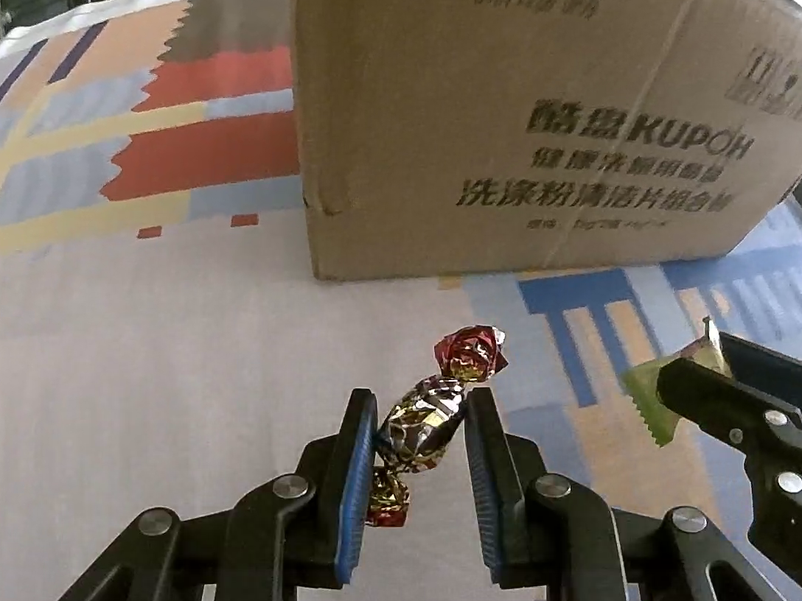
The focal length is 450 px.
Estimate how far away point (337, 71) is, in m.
0.104
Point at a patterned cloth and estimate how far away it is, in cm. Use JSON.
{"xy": [87, 322], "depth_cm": 16.2}
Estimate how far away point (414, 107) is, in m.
0.117
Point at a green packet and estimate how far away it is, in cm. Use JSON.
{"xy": [705, 353], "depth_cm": 13.4}
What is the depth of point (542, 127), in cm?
12.8
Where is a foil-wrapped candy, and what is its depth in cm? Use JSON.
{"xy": [419, 426], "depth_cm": 10.6}
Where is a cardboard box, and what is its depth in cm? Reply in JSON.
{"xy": [529, 76], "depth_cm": 11.2}
